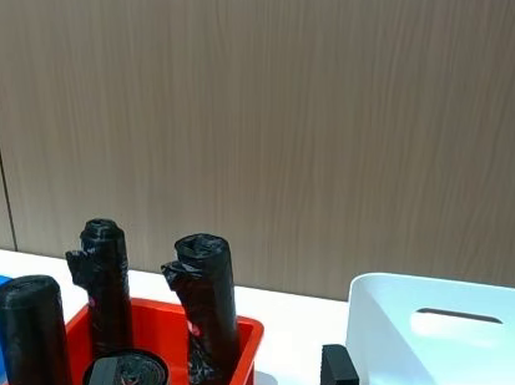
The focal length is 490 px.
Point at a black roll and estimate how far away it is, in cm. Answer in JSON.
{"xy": [28, 305], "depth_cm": 32.5}
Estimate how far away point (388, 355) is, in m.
0.469
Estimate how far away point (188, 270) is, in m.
0.389
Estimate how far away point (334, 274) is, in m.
0.621
